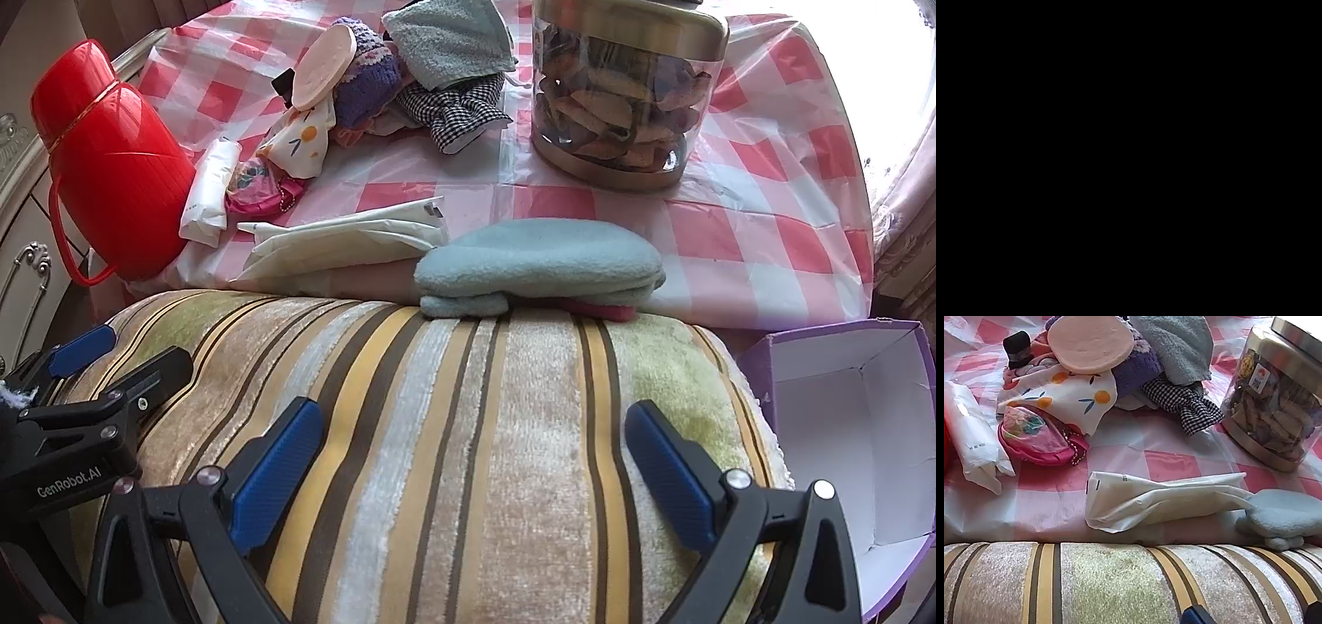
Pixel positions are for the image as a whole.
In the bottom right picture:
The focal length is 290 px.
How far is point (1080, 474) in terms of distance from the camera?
0.233 m

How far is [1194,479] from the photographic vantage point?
0.213 metres

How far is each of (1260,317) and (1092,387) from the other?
63.9 cm

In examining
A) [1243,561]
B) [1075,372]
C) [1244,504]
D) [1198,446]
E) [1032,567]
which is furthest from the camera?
[1198,446]

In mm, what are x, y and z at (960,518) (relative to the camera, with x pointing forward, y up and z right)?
(171, -31, -119)

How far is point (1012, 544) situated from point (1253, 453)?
0.293 metres

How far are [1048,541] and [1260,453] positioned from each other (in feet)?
0.880

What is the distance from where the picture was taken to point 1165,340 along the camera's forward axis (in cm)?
29.5

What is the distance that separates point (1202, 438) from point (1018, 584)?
26.7cm

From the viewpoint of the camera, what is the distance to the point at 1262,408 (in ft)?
1.008

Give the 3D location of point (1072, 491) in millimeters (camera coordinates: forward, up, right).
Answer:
(218, -17, -47)

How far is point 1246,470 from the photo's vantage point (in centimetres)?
31.1

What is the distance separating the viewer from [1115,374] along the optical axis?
0.272 metres

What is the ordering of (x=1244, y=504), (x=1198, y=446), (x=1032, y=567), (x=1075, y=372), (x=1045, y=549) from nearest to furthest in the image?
1. (x=1032, y=567)
2. (x=1045, y=549)
3. (x=1244, y=504)
4. (x=1075, y=372)
5. (x=1198, y=446)

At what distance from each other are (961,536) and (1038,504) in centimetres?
6.1

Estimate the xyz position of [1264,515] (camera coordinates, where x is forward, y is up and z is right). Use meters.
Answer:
(0.211, -0.031, 0.108)

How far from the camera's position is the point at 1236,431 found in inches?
13.40

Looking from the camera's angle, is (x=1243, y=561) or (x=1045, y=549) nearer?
(x=1045, y=549)

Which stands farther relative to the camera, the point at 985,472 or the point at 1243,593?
the point at 985,472

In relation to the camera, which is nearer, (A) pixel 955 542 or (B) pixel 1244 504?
(A) pixel 955 542

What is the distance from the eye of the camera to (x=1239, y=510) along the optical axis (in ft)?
0.807

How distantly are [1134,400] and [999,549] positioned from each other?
0.231m

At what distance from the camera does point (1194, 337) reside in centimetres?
32.0
